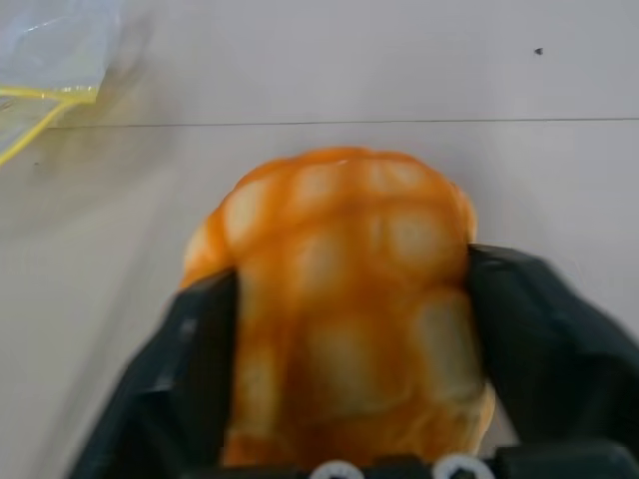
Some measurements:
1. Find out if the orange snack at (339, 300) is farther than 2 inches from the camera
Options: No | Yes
Yes
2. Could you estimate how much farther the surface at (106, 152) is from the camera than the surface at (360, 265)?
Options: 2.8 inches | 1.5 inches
2.8 inches
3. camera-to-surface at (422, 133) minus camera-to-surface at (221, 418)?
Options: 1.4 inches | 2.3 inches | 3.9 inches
2.3 inches
